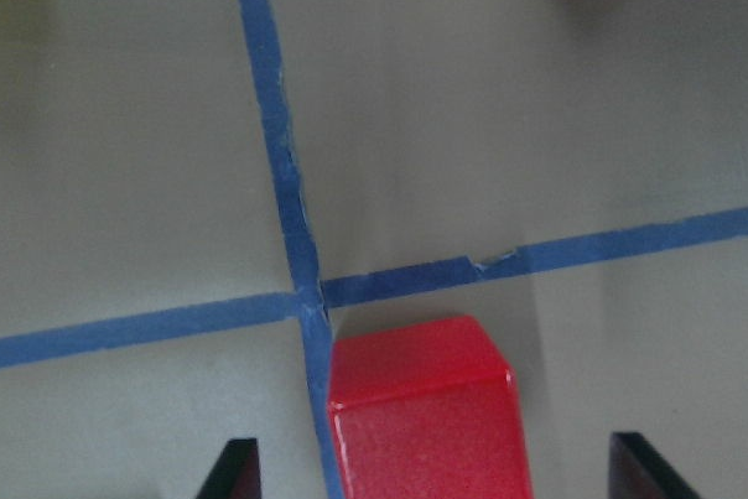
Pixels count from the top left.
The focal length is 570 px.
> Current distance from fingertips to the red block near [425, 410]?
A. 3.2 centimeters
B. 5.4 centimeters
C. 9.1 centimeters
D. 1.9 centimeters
D.
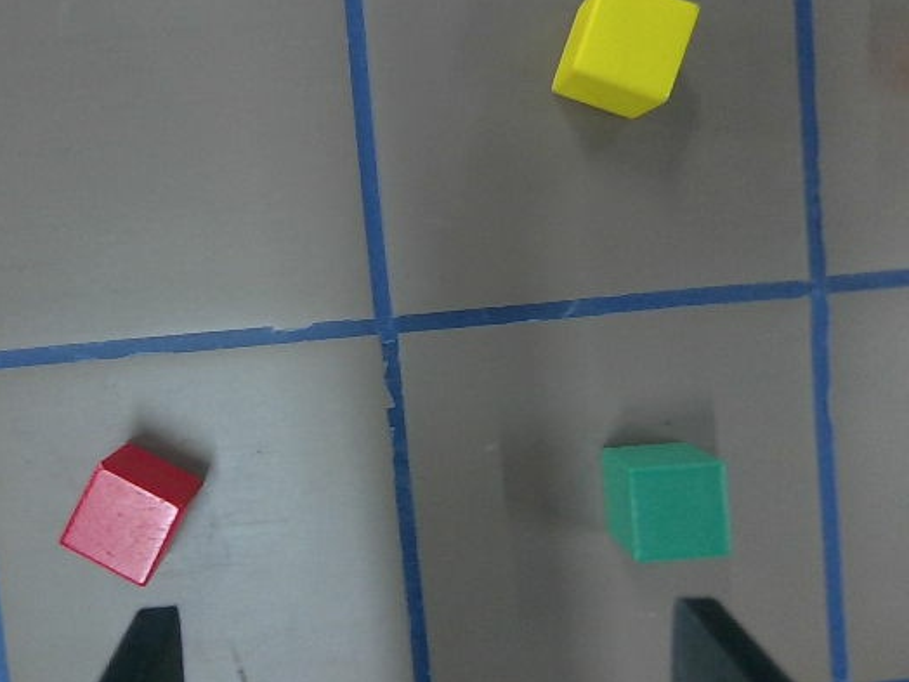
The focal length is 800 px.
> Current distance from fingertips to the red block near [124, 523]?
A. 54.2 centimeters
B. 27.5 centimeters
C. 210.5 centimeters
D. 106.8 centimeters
B.
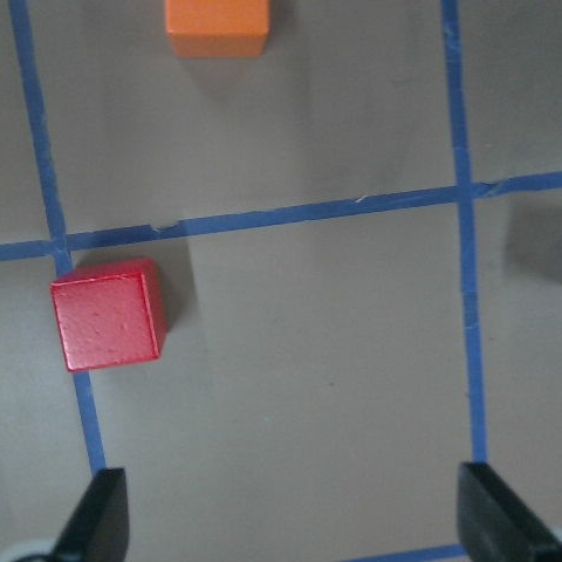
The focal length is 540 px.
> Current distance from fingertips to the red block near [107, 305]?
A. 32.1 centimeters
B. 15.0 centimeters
B.
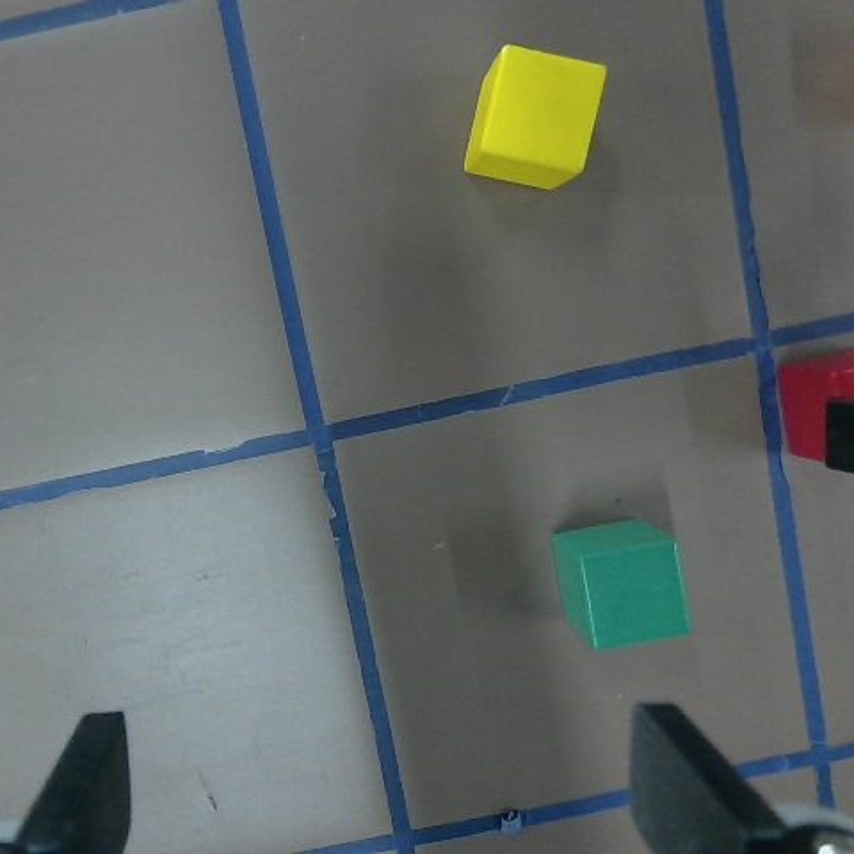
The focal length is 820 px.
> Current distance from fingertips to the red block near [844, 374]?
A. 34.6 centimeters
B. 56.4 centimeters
A.
